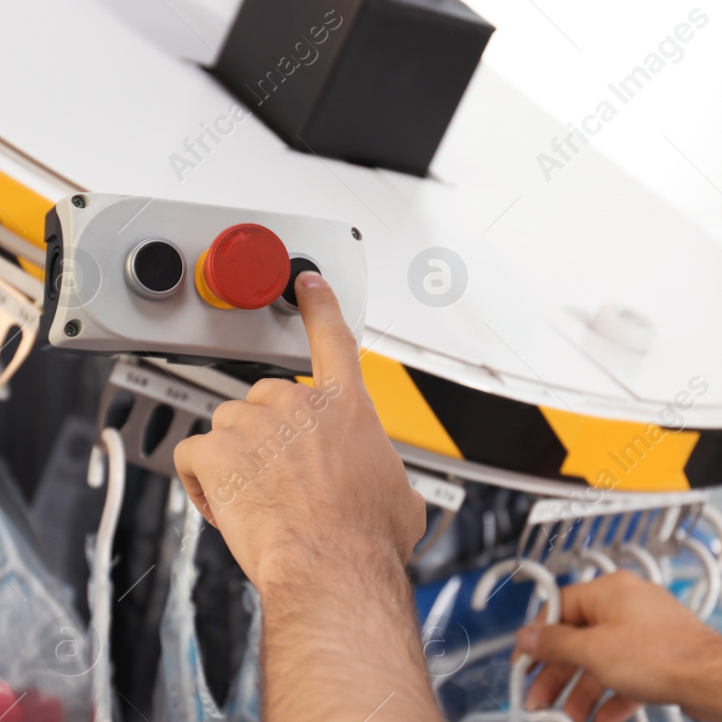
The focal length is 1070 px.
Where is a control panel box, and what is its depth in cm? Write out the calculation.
Position in the image: (192, 280)
Opposite edges: (48, 273), (365, 288)
Size in the image = √((365 − 48)² + (288 − 273)²) = 317 px
Physical size ≈ 17.1 cm
Depth = focal length × physical size ÷ size in the image = 1070 × 17.1 ÷ 317 = 57.7 cm
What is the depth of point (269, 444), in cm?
55.6
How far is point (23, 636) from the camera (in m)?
0.69
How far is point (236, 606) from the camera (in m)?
0.87
